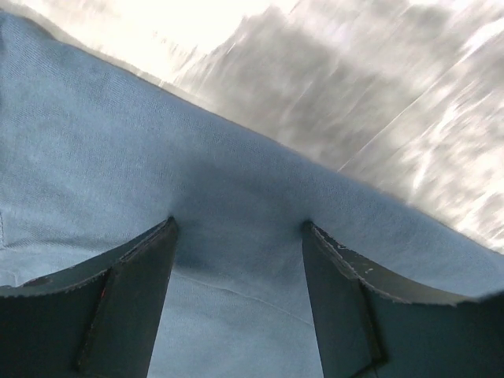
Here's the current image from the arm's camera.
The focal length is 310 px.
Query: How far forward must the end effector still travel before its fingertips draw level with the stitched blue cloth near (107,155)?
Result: 0.02 m
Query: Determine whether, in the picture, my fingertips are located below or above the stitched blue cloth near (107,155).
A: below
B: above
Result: A
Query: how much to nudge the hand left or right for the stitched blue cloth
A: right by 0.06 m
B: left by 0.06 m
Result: B
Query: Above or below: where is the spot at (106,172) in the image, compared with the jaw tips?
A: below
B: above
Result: B
